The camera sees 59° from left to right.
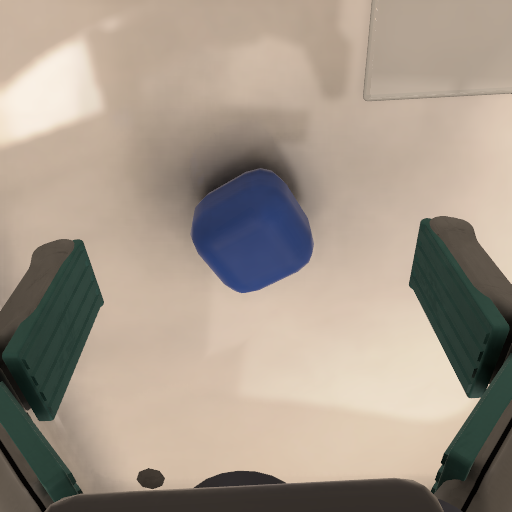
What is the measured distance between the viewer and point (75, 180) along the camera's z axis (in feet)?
0.605

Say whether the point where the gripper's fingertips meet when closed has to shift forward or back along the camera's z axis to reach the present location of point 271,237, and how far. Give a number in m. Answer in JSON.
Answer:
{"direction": "forward", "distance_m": 0.026}

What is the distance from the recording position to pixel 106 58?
0.157 m

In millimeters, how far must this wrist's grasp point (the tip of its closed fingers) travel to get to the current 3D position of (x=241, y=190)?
37

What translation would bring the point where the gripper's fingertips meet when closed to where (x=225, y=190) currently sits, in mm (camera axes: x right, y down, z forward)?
(-11, -26, 35)

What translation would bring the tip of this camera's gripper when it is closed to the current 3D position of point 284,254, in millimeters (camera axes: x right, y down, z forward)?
(11, -2, 31)

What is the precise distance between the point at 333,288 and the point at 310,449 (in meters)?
0.144

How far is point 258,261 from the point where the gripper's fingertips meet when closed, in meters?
0.032

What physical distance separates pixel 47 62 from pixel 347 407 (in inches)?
9.50

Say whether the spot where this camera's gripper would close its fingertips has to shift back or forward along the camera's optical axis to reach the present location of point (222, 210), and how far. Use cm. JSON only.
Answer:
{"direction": "forward", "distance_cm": 2.7}

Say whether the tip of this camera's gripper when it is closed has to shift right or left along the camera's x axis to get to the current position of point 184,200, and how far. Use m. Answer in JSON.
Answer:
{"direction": "left", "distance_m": 0.030}

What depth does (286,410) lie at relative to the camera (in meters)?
0.280

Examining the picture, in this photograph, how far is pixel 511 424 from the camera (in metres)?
0.075

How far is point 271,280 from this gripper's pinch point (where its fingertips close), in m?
0.041

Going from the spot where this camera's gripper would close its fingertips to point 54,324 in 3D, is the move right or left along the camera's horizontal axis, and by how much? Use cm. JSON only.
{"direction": "left", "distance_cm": 4.9}

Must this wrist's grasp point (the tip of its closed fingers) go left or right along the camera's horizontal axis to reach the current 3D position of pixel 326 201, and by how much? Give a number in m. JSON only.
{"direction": "right", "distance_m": 0.031}

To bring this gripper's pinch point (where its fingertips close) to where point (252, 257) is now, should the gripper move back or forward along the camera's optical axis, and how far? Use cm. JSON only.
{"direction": "forward", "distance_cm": 3.1}

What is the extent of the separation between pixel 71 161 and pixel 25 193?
0.087 feet

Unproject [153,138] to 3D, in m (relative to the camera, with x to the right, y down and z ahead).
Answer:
(-0.040, -0.046, 0.175)

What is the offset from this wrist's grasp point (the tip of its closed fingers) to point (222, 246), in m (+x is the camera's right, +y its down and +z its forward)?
(-0.011, -0.005, 0.028)
